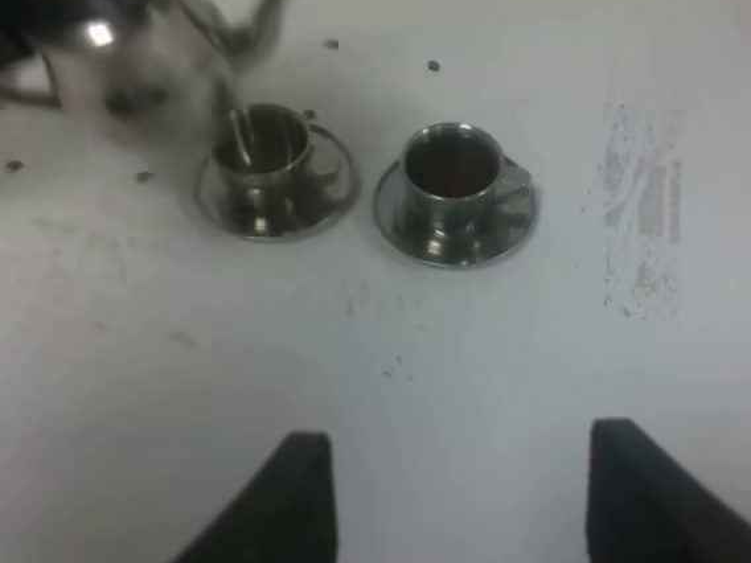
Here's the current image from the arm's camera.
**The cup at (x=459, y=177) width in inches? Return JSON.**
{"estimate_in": 2.5}

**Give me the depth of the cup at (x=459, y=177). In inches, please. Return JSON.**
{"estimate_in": 17.7}

